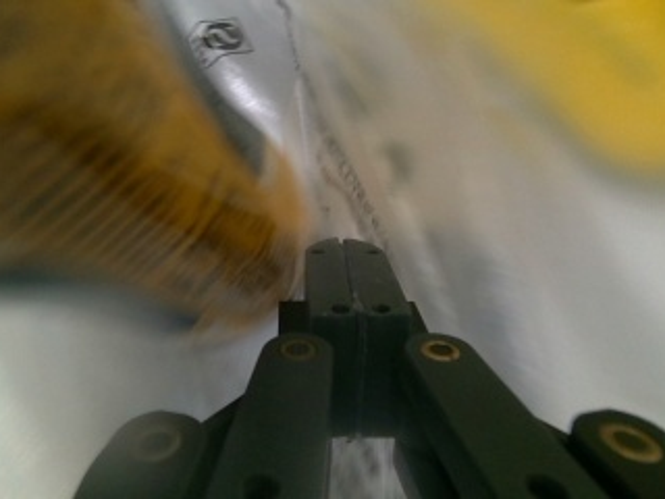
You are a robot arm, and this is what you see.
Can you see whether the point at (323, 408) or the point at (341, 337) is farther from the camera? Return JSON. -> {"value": "point at (341, 337)"}
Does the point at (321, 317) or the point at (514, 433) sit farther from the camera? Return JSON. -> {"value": "point at (321, 317)"}
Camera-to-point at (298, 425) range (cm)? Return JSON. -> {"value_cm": 5.5}
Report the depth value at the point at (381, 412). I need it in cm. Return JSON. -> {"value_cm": 8.0}
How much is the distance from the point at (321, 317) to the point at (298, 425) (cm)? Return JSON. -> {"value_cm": 2.5}
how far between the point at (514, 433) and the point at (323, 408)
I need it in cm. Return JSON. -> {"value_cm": 2.3}
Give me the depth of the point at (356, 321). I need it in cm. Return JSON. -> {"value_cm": 7.9}
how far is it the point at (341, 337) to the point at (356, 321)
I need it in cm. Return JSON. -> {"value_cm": 0.4}
